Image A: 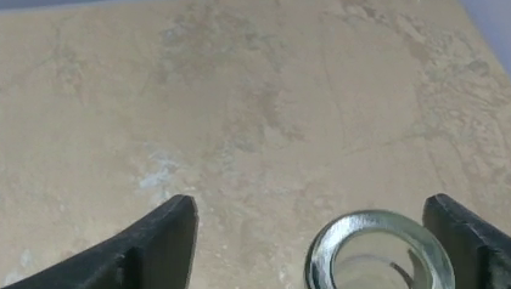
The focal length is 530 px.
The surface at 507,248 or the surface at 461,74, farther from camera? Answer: the surface at 461,74
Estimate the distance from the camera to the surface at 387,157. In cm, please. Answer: approximately 43.4 cm
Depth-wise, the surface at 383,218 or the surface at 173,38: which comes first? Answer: the surface at 383,218
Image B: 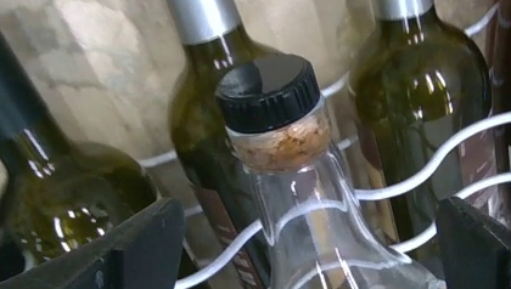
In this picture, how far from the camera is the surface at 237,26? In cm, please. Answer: approximately 23.2 cm
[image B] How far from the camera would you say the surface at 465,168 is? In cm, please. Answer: approximately 26.2 cm
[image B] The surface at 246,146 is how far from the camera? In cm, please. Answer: approximately 14.9 cm
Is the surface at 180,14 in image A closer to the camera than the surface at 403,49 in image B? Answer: no
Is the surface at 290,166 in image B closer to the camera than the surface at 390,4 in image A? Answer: yes
